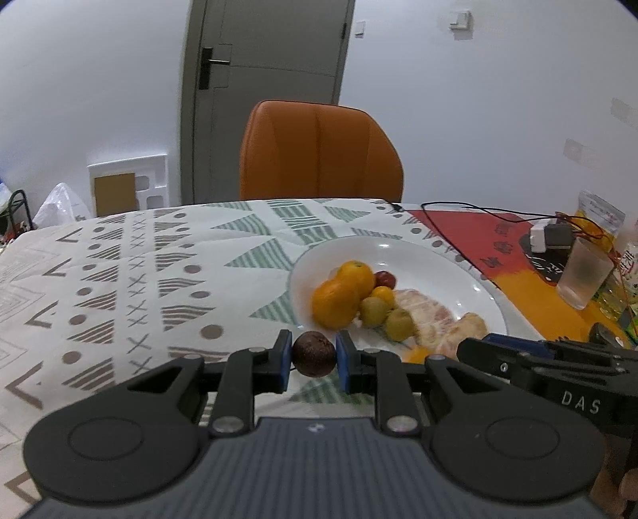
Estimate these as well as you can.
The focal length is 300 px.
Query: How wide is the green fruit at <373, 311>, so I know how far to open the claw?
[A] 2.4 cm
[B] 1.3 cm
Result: [A]
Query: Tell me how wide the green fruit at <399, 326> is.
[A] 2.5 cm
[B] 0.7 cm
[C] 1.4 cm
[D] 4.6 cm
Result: [A]
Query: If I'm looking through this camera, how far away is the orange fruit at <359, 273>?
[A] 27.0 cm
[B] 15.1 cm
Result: [A]
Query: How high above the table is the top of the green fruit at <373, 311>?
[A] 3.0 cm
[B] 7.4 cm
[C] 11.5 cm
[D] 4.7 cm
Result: [A]
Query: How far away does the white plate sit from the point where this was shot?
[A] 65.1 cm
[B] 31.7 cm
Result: [B]
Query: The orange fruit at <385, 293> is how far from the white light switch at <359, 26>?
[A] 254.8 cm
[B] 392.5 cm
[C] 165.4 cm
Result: [C]
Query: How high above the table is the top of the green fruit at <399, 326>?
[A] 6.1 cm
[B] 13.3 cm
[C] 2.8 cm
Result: [C]
